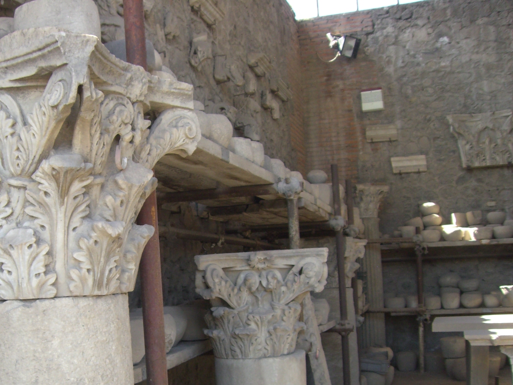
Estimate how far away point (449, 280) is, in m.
7.896
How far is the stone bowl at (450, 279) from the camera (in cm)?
797.0
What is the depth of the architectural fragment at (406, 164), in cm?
843.2
